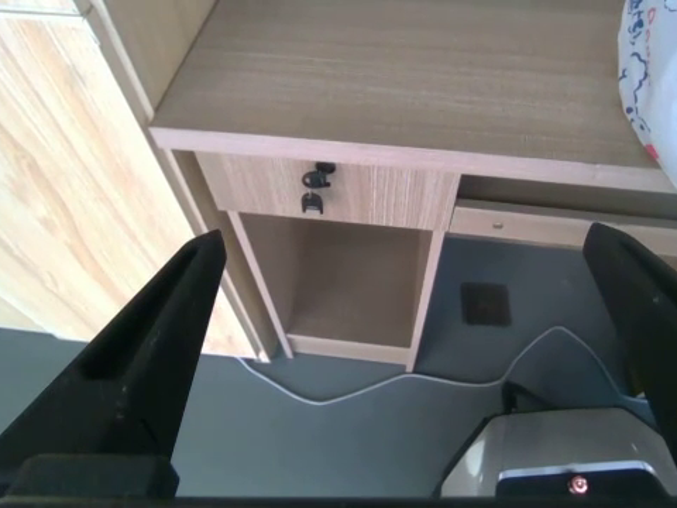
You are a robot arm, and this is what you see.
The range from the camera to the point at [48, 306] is 91.1 centimetres.
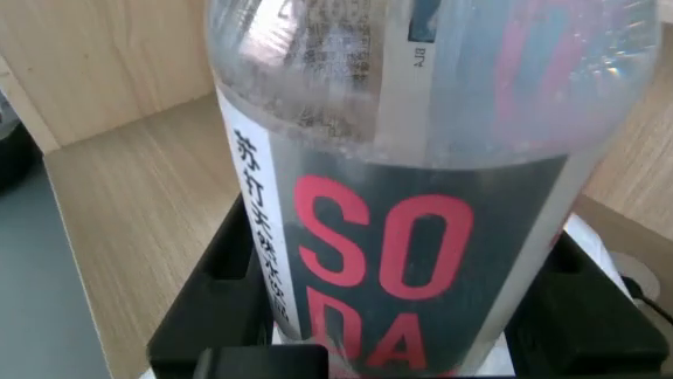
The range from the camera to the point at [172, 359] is 6.7 centimetres.
